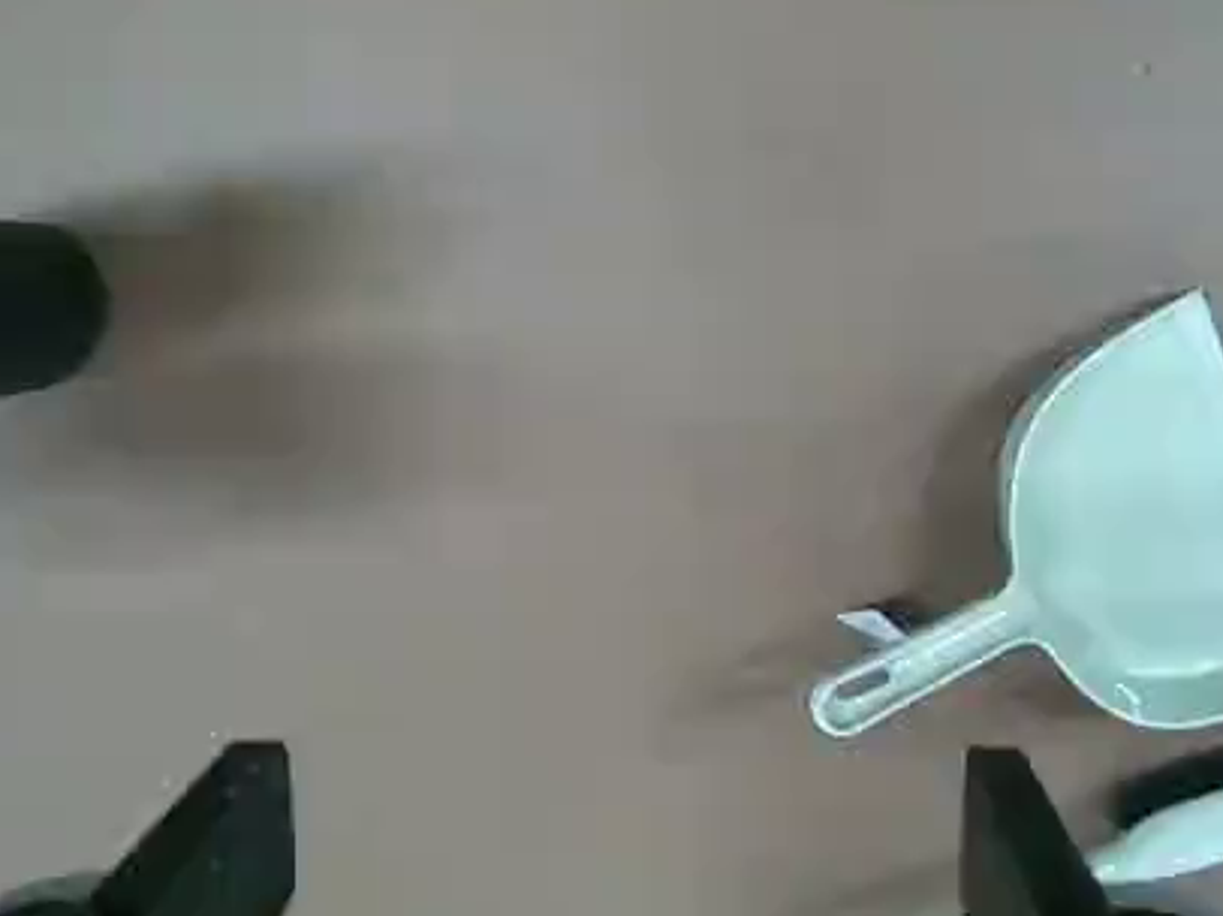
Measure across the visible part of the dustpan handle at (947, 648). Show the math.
Physical size ≈ 13.2 cm
Endpoints: (814, 720), (1026, 606)
Size in the image = √((1026 − 814)² + (720 − 606)²) = 241 px
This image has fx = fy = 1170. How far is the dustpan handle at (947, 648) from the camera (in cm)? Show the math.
Depth = focal length × physical size / size in the image = 1170 × 13.2 / 241 = 64.1 cm
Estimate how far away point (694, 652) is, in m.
0.68
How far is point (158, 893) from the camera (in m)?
0.11
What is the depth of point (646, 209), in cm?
65.5
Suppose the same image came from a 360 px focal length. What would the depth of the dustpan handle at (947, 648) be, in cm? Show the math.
Depth = focal length × physical size / size in the image = 360 × 13.2 / 241 = 19.7 cm
